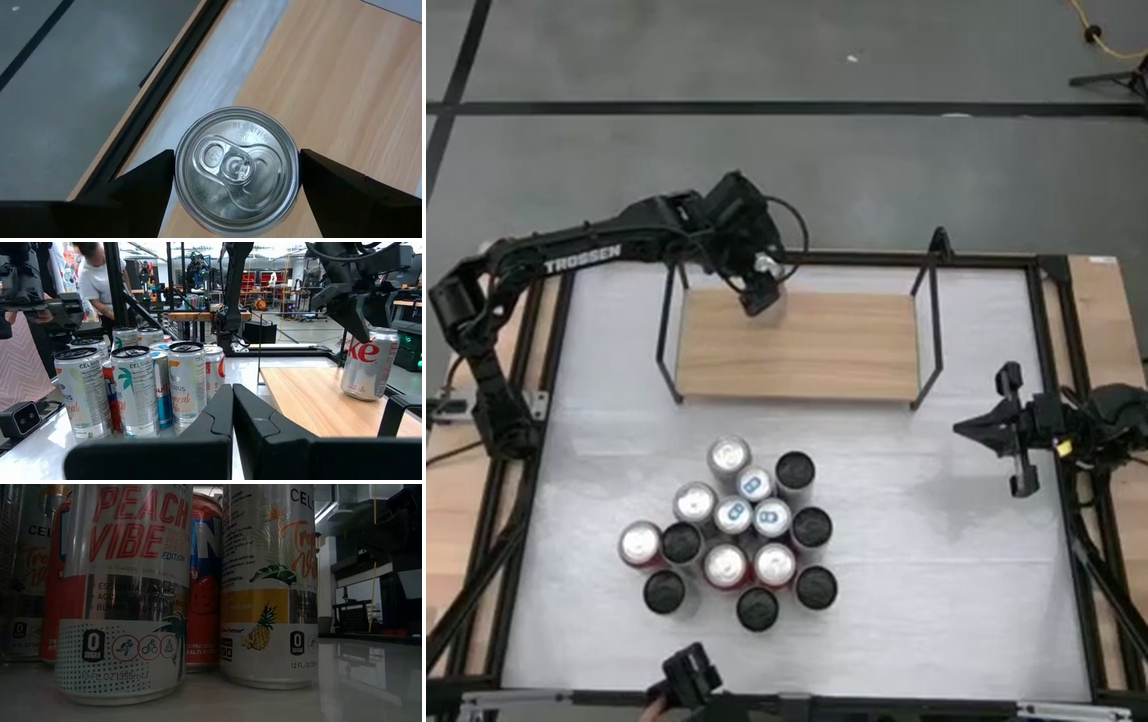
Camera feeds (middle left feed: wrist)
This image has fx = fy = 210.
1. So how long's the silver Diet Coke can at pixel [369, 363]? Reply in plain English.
Best guess, 12.9 cm.
